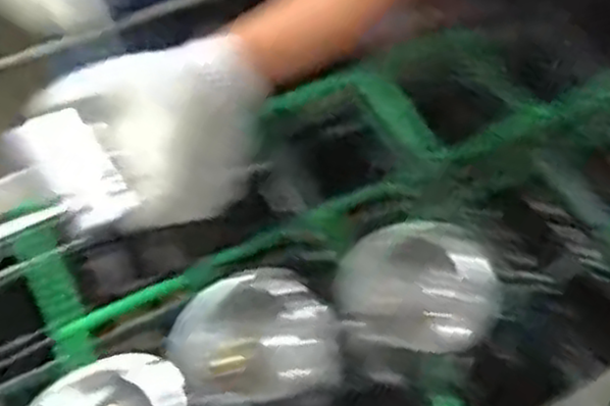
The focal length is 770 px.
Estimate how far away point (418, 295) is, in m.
0.616
